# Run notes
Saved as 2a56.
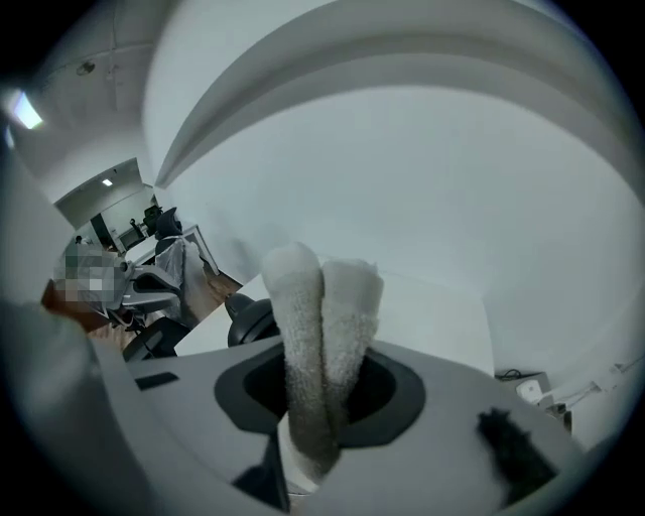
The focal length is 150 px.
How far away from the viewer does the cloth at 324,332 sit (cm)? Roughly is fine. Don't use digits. Seven centimetres.
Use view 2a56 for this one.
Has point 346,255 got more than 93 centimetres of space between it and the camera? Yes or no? No.
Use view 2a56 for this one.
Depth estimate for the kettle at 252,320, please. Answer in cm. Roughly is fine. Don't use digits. Fifteen centimetres.
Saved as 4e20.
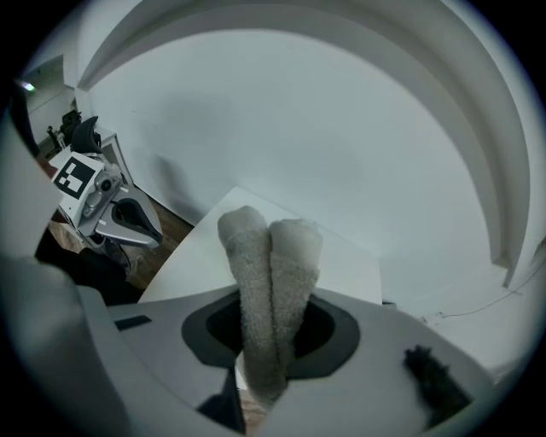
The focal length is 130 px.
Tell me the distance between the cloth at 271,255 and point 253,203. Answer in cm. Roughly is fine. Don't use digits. Forty-five centimetres.
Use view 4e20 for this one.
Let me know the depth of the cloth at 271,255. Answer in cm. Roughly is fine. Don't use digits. Eight centimetres.
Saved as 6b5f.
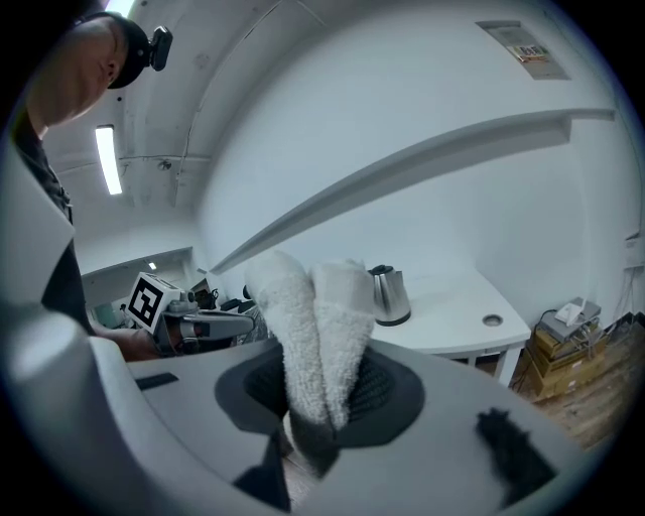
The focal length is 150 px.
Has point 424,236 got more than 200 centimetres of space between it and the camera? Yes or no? No.
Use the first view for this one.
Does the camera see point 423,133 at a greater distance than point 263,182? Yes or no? No.
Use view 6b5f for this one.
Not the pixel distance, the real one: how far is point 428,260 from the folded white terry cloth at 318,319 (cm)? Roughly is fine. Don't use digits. Ninety-four centimetres.
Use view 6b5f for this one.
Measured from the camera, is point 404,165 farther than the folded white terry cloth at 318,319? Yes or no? Yes.
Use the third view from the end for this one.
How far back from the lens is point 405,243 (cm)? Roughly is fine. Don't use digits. Forty-two centimetres.
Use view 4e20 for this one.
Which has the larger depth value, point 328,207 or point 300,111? Point 328,207.
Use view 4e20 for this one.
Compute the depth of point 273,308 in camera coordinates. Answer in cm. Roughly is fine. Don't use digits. Seven centimetres.
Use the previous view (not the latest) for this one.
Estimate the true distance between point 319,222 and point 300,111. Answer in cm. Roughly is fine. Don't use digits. Forty-one centimetres.
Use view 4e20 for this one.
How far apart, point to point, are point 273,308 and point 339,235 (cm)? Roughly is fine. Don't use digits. Fifty-five centimetres.
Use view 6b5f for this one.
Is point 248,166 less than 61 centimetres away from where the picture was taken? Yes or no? No.
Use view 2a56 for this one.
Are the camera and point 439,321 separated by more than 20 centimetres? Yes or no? Yes.
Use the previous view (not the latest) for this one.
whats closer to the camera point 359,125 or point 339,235 Point 359,125.
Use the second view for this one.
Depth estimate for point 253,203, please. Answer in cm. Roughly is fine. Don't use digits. Fifty-one centimetres.
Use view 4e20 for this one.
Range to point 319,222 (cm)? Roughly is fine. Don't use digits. Fifty-two centimetres.
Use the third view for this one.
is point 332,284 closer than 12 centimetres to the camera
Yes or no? Yes.
